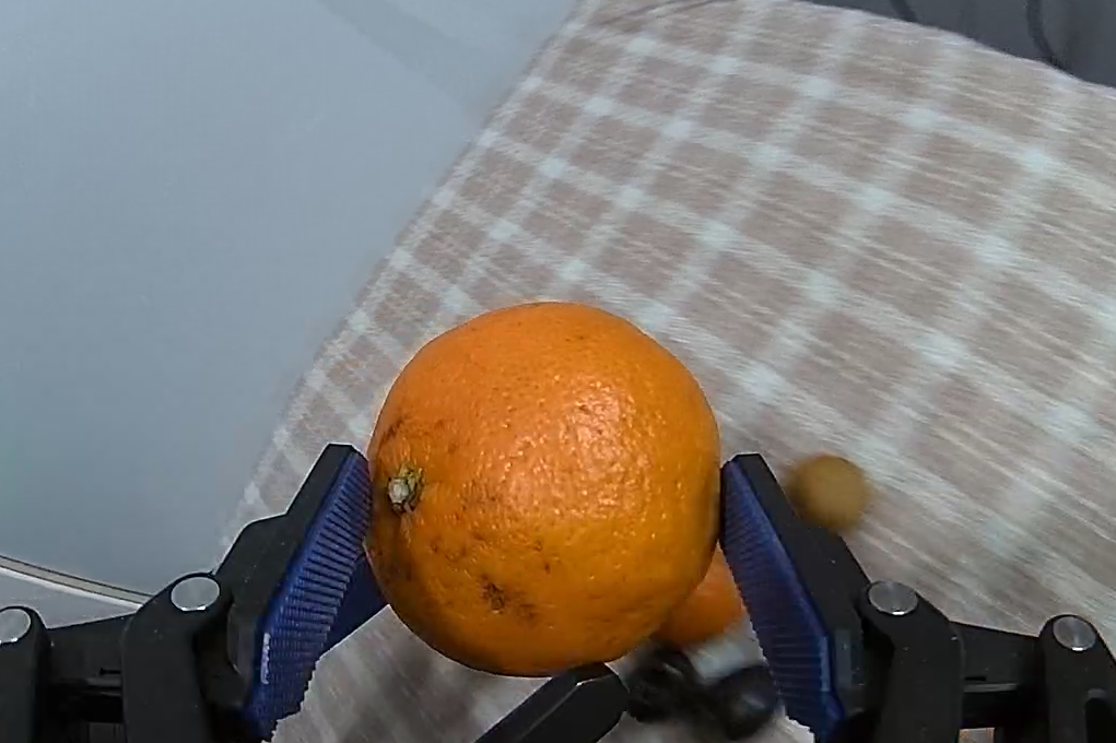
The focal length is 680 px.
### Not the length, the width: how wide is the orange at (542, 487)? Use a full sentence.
For the orange at (542, 487), the width is 6 centimeters.

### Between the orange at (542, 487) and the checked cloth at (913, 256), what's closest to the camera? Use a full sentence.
In the comparison between the orange at (542, 487) and the checked cloth at (913, 256), the closer to the camera is the orange.

